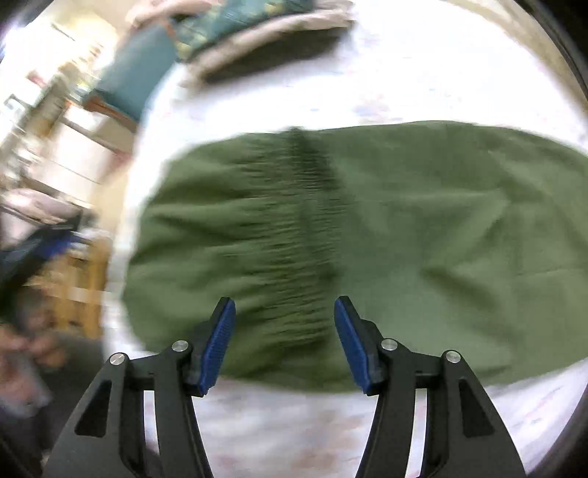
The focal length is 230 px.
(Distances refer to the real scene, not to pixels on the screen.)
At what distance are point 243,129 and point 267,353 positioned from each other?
0.280 metres

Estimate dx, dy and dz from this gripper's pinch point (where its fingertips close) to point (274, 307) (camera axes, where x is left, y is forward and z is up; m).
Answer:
(0.008, 0.040, -0.011)

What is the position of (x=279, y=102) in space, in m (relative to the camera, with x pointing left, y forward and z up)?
(0.006, 0.276, 0.202)

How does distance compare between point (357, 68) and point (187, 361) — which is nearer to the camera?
point (187, 361)

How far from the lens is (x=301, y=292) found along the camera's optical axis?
17.0cm

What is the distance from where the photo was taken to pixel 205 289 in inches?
7.04

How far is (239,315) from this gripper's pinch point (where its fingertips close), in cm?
5.5

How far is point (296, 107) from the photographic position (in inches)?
10.25

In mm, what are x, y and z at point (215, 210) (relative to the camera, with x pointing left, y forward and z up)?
(58, 187, 29)

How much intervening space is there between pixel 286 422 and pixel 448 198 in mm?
242

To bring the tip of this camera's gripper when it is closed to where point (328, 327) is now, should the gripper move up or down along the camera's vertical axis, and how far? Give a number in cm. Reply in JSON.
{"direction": "down", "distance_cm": 2.8}

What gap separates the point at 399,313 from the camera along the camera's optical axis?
0.149 metres

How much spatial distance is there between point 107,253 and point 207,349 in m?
1.627

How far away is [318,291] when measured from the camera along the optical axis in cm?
17.2

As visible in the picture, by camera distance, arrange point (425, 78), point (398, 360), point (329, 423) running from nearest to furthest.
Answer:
point (398, 360) < point (329, 423) < point (425, 78)

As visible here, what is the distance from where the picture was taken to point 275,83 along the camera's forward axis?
293mm

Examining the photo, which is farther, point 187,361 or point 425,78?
point 425,78

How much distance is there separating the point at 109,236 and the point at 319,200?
171.4cm

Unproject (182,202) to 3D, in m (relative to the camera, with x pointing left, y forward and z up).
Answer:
(0.098, 0.200, 0.041)

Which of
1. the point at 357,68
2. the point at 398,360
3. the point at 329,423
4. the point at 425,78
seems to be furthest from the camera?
the point at 357,68

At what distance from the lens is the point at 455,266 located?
0.138 m

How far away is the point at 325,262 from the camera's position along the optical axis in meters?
0.178

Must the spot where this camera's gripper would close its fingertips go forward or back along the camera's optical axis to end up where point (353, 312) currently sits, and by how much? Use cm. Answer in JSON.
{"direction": "back", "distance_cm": 3.1}

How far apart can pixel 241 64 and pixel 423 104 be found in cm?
31.4

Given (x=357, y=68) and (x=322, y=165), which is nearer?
(x=322, y=165)

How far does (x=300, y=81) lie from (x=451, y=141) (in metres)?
0.230

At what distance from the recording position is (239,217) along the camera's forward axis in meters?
0.184
